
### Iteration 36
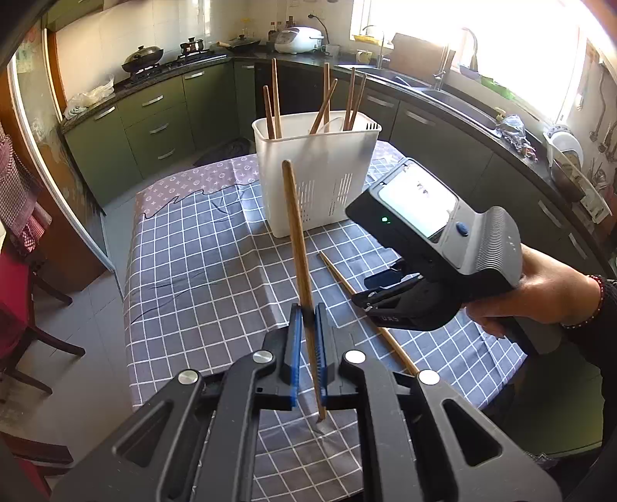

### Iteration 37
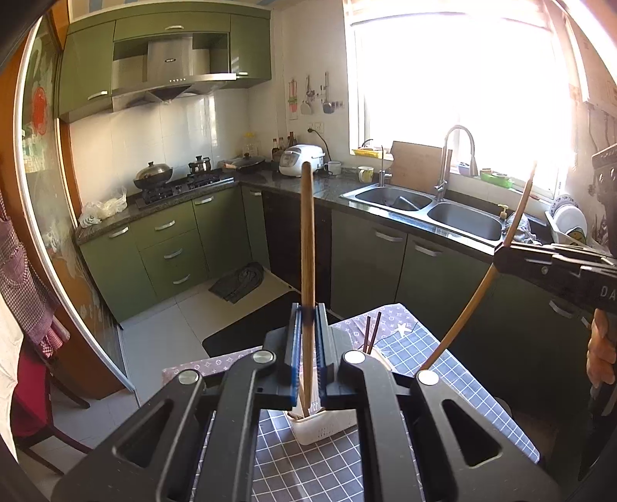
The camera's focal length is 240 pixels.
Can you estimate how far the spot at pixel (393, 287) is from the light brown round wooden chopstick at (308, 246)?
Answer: 99 cm
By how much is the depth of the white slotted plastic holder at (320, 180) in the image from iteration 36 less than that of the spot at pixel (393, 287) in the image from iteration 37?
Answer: 74 cm
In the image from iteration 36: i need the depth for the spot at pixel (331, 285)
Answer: 30 cm
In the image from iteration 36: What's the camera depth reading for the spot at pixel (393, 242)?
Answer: 14 cm
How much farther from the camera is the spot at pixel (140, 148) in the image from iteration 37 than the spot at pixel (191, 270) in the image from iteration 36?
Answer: 115 cm
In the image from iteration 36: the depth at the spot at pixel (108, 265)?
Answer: 99 cm
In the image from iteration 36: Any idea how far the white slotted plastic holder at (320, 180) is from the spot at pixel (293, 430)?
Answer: 28 cm
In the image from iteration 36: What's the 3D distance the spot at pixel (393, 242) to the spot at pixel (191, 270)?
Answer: 27 cm
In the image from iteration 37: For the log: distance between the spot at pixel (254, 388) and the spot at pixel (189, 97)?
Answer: 227 cm
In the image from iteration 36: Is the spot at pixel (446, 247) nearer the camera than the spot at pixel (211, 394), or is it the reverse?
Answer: The spot at pixel (211, 394)
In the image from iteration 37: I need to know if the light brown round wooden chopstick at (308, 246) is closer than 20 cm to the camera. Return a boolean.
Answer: True
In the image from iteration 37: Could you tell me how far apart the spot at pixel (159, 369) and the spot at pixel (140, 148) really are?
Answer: 165 cm
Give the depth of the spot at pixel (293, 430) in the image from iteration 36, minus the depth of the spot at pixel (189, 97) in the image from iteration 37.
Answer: -136 cm
